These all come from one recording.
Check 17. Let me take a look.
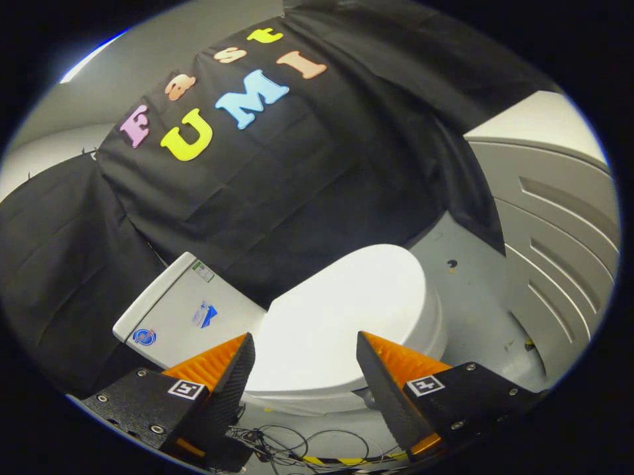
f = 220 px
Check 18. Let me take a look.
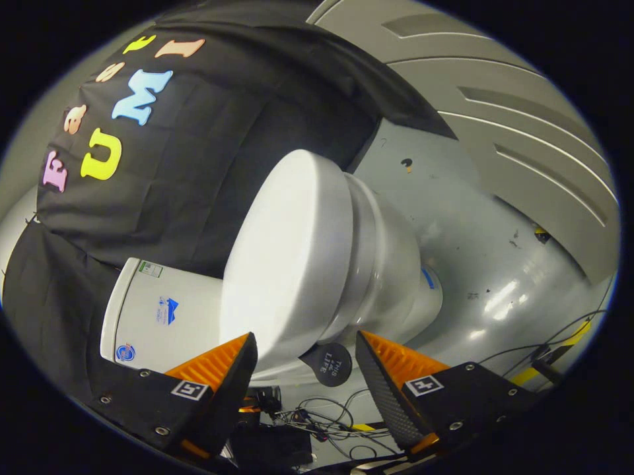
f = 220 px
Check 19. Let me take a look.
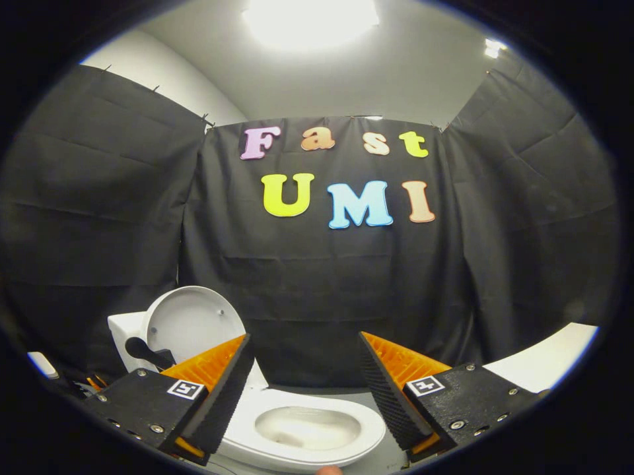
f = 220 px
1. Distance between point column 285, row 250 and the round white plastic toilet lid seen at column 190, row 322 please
They're about 78.6 cm apart.
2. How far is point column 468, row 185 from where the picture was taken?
104.7 cm from the camera.
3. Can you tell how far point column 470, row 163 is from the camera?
101.6 cm or so.
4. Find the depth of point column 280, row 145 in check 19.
The camera is 143.0 cm from point column 280, row 145 in check 19.
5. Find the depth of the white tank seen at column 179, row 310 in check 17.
39.7 cm or so.
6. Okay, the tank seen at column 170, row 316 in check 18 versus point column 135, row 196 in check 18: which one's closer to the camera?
The tank seen at column 170, row 316 in check 18 is nearer.
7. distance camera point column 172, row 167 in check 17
98.5 cm, roughly.
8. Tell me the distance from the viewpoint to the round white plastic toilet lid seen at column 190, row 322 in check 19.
Estimated at 40.4 cm.
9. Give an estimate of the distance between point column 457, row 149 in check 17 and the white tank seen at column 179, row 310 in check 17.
It's about 119.8 cm.
